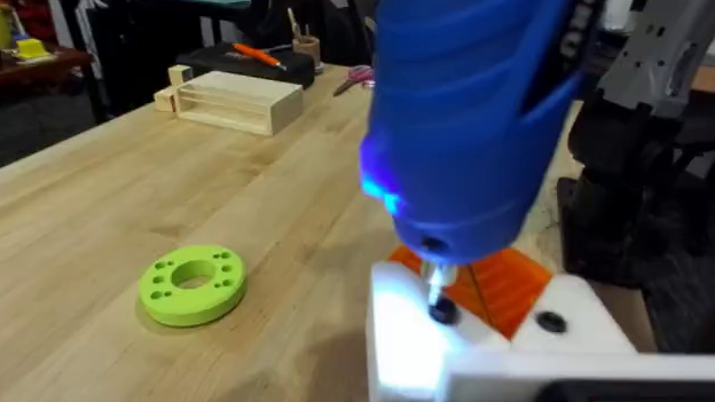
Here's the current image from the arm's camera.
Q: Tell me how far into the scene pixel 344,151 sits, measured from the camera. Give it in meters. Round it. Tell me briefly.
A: The camera sees pixel 344,151 at a depth of 0.63 m.
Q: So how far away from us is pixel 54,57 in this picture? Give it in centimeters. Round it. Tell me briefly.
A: The depth of pixel 54,57 is 133 cm.
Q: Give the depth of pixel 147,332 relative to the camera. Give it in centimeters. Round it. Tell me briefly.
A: The distance from the camera to pixel 147,332 is 34 cm.
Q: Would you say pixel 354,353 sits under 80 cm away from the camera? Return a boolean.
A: true
